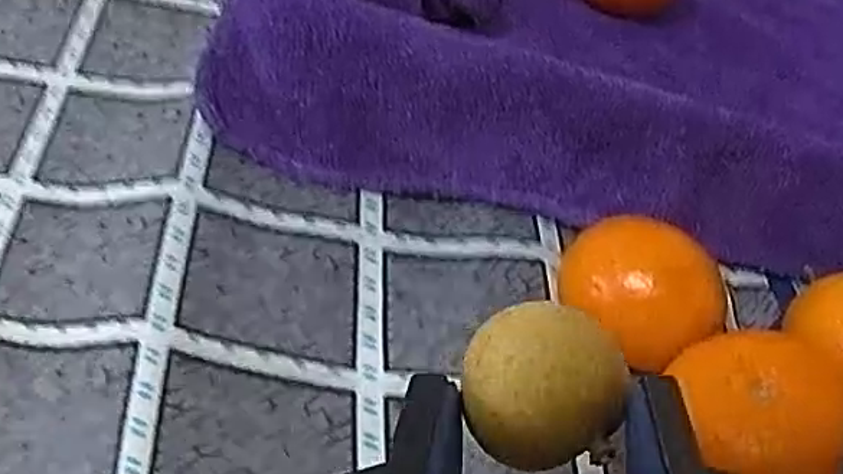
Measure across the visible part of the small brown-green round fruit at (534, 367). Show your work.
Physical span ≈ 2.2 cm
Edges: (506, 310), (578, 455)
Apparent span = √((578 − 506)² + (455 − 310)²) = 162 px
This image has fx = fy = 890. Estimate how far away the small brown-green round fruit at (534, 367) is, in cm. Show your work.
Depth = focal length × physical span ÷ apparent span = 890 × 2.2 ÷ 162 = 12.1 cm
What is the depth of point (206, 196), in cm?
18.5
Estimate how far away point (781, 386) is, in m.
0.156
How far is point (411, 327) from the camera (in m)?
0.179
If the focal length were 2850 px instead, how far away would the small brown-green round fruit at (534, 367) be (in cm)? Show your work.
Depth = focal length × physical span ÷ apparent span = 2850 × 2.2 ÷ 162 = 38.7 cm
